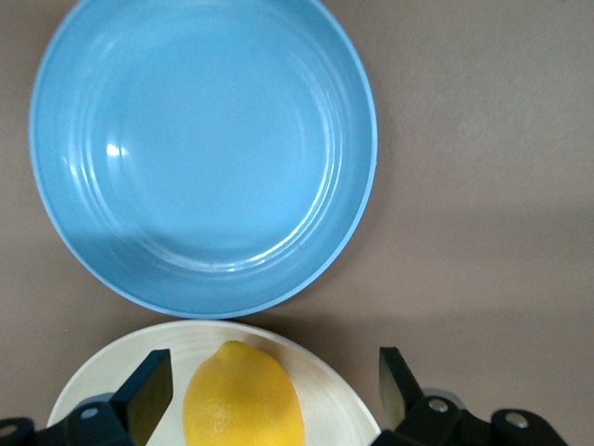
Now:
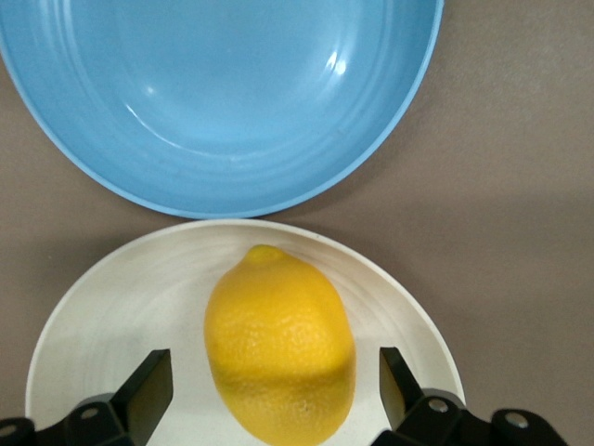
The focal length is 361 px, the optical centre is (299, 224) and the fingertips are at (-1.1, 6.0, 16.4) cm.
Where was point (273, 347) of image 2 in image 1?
[232, 435]
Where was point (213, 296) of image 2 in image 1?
[190, 385]
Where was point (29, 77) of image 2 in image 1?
[57, 203]
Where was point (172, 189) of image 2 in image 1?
[164, 287]
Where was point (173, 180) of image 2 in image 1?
[165, 279]
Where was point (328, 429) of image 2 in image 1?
out of view
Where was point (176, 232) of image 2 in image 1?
[164, 327]
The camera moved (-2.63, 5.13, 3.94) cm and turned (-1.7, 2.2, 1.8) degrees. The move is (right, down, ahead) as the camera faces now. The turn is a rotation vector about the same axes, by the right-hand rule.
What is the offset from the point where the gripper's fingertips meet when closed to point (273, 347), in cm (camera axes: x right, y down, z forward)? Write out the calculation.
Match in image 1: (232, 435)
Lens distortion: small
With the camera's turn undone = (232, 435) rotated by (1.7, -2.2, -1.8) degrees = (225, 425)
Parallax in y = 425 - 347 = 78 px
Pixels from centre = 425 - 224 = 201 px
Depth = (focal length * move down - pixels from centre * move ahead) / parallax = (361 * 5.13 - 201 * 3.94) / 78 = (1851.93 - 791.94) / 78 = 1059.99 / 78 = 13.6 cm
Right of the camera = (x - centre x) * depth / focal length = (273 - 299) * 13.6 / 361 = -1.0 cm
Down from the camera = (y - centre y) * depth / focal length = (347 - 224) * 13.6 / 361 = 4.6 cm
From the fingertips = (right, down, depth) - fingertips = (-1.0, 4.6, 13.6) - (-1.1, 6.0, 16.4) = (0.1, -1.4, -2.8) cm
If I closed now, would that point be between the fingertips? maybe
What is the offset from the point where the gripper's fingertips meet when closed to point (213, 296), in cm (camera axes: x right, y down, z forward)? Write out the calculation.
Match in image 1: (190, 385)
Lens distortion: small
With the camera's turn undone = (190, 385) rotated by (1.7, -2.2, -1.8) degrees = (181, 378)
Parallax in y = 378 - 296 = 82 px
Pixels from centre = 378 - 224 = 154 px
Depth = (focal length * move down - pixels from centre * move ahead) / parallax = (361 * 5.13 - 154 * 3.94) / 82 = (1851.93 - 606.76) / 82 = 1245.17 / 82 = 15.2 cm
Right of the camera = (x - centre x) * depth / focal length = (213 - 299) * 15.2 / 361 = -3.6 cm
Down from the camera = (y - centre y) * depth / focal length = (296 - 224) * 15.2 / 361 = 3.0 cm
From the fingertips = (right, down, depth) - fingertips = (-3.6, 3.0, 15.2) - (-1.1, 6.0, 16.4) = (-2.5, -3.0, -1.2) cm
If I closed now, would that point be between the fingertips? no
